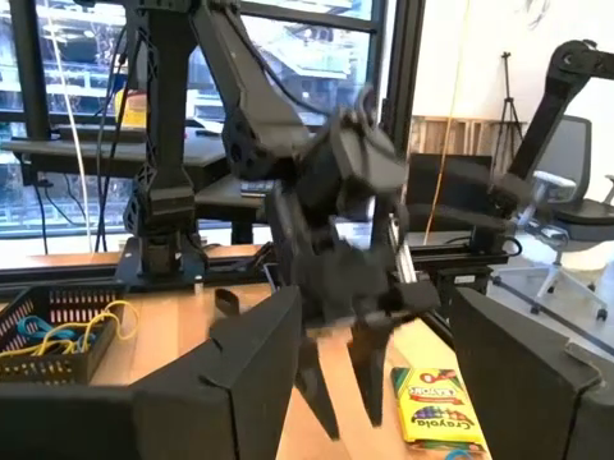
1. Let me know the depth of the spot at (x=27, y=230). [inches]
about 108.1 in
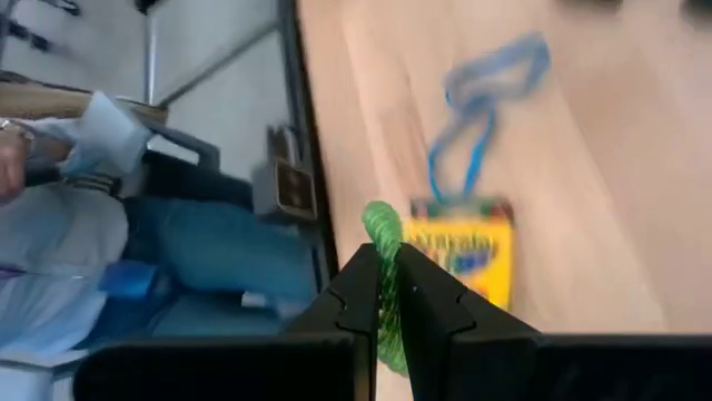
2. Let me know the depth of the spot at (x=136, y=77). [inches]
about 92.5 in
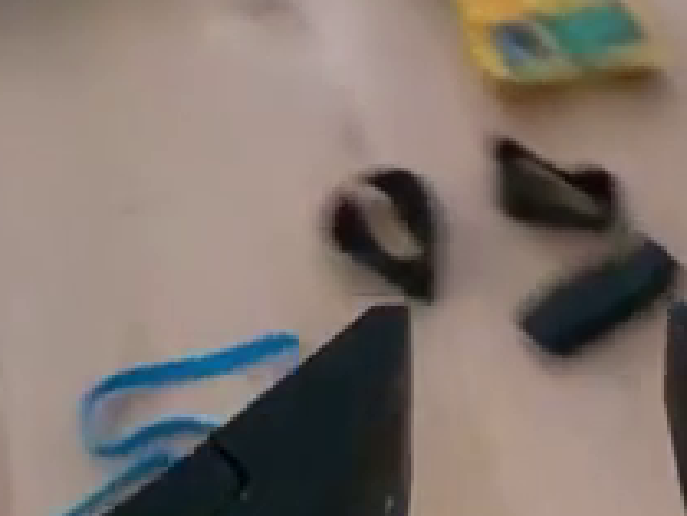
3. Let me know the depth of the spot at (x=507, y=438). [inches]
about 13.1 in
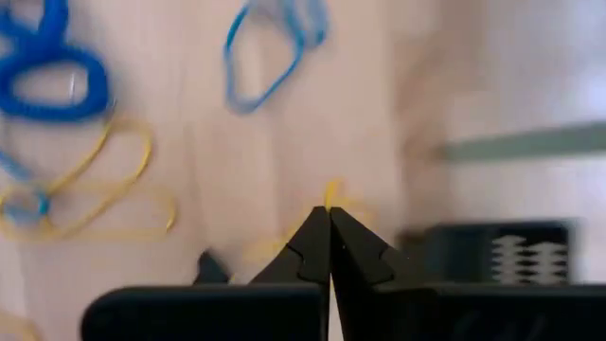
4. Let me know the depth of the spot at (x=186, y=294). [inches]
about 1.4 in
